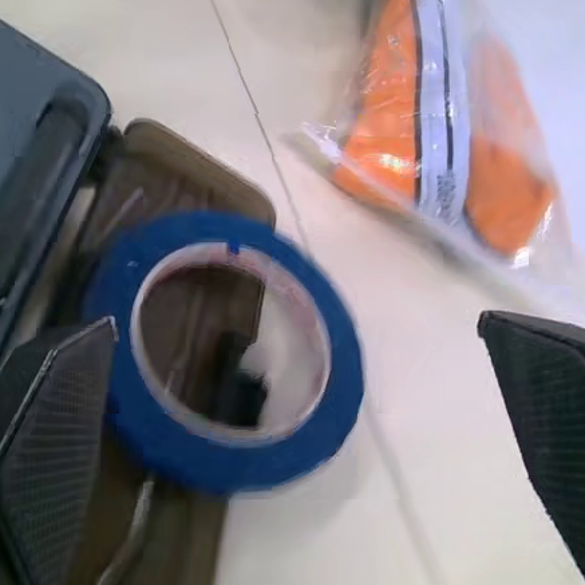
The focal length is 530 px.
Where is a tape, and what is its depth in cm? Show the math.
Pixel: (242, 240)
Edges: (191, 212), (263, 489)
Apparent size = √((263 - 191)² + (489 - 212)²) = 286 px
Physical size ≈ 11.2 cm
Distance from the camera = focal length × physical size / apparent size = 530 × 11.2 / 286 = 20.8 cm
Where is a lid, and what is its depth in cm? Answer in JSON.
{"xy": [188, 553], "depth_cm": 17.7}
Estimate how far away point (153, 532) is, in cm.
17.2
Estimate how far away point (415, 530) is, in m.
0.253
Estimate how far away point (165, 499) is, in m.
0.179
